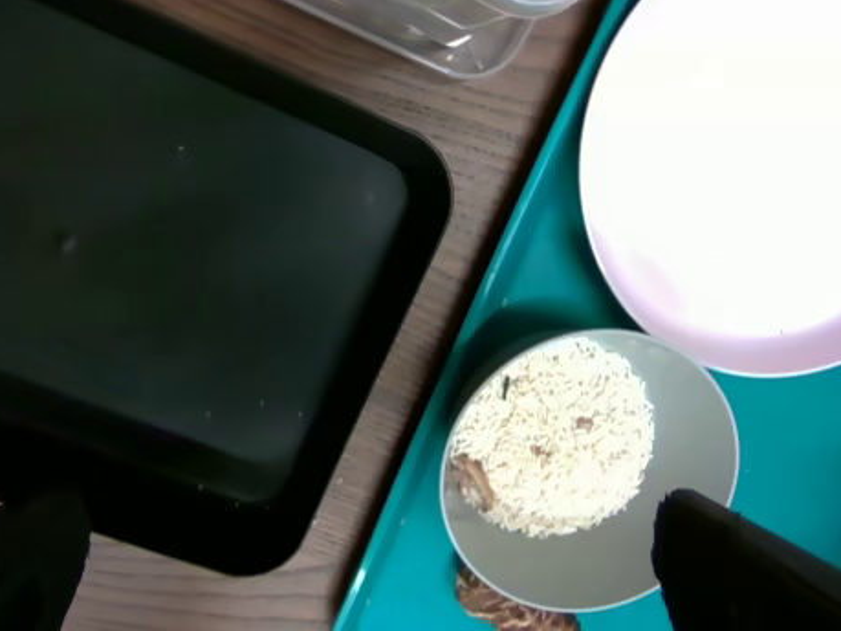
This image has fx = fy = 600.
Q: Should the camera swing right or left to carry the bowl seen at (578, 573) away from the centre of the view?
A: left
Q: To hold on to the bowl seen at (578, 573) for as long as possible while panning, which way should the camera go, right or left?
A: right
Q: If a curtain were drawn across the photo starting from the right edge, would the black tray seen at (112, 230) be hidden before the centre is?
A: no
